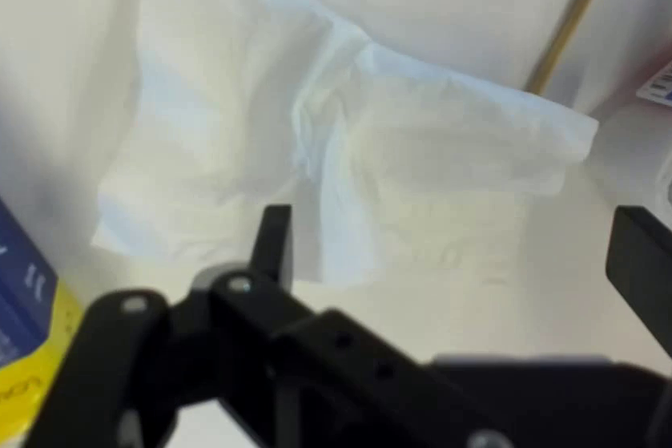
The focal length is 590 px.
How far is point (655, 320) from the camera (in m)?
0.138
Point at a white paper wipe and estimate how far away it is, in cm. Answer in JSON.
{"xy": [293, 116], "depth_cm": 21.3}
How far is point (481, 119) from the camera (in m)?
0.229
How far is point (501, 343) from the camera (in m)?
0.299
